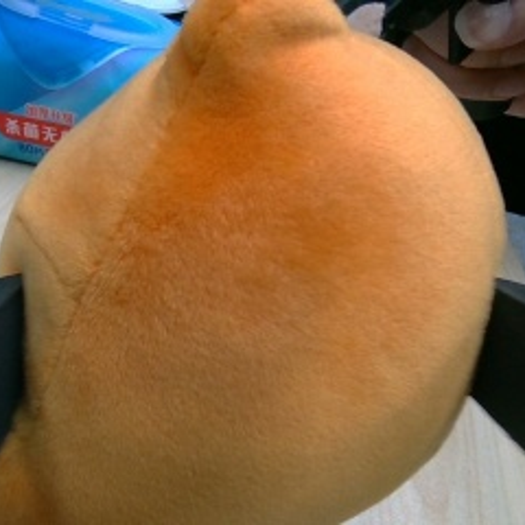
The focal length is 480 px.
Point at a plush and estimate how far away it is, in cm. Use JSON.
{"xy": [254, 237], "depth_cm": 6.9}
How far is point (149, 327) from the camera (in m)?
0.070
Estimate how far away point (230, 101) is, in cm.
6.9
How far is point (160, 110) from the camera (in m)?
0.072
